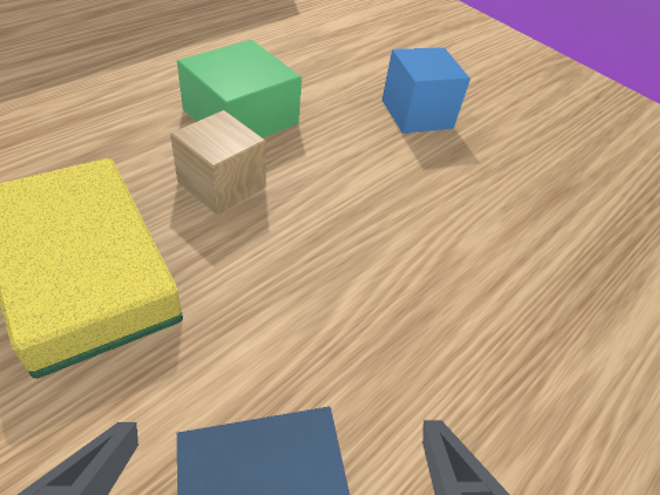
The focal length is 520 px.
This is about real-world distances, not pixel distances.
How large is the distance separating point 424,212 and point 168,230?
0.560 ft

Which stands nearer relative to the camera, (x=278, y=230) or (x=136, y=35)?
(x=278, y=230)

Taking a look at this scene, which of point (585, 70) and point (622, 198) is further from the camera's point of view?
point (585, 70)

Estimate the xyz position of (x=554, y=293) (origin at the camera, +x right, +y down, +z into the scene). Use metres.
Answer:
(0.144, 0.030, 0.327)

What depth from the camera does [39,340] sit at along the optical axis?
9.48 inches

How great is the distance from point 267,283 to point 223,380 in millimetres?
65

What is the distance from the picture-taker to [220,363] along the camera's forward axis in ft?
0.90

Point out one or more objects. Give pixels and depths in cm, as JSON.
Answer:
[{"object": "block", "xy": [219, 161], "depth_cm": 31.4}, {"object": "box", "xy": [241, 87], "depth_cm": 36.6}, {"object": "sponge", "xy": [73, 266], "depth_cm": 26.8}]

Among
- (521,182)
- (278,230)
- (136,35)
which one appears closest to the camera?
(278,230)

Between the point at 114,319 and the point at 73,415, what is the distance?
0.05m

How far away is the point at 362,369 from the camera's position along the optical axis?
27.8cm

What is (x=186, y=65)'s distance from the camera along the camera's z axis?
0.38 meters

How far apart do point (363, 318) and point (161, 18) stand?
0.38 m

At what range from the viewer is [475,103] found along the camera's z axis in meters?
0.47

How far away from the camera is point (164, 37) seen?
481 millimetres

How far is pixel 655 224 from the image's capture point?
1.255 ft

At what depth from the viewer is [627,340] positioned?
308 millimetres

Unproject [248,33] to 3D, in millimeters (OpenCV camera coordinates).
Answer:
(-78, -205, 504)
